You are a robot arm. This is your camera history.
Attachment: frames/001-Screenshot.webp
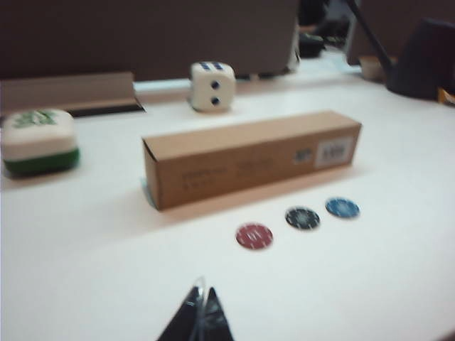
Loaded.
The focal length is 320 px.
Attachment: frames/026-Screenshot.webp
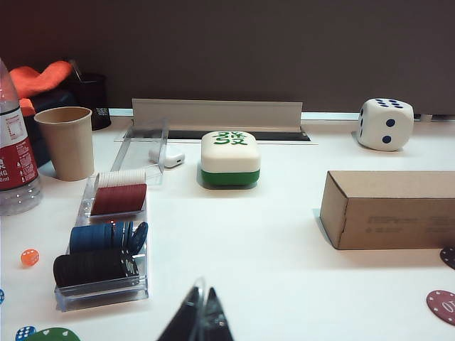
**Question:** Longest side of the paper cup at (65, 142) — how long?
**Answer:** 109 millimetres

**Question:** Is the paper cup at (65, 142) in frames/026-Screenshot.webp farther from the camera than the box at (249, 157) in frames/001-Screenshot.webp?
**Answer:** yes

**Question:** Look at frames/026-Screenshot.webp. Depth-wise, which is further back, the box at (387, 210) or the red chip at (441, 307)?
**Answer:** the box

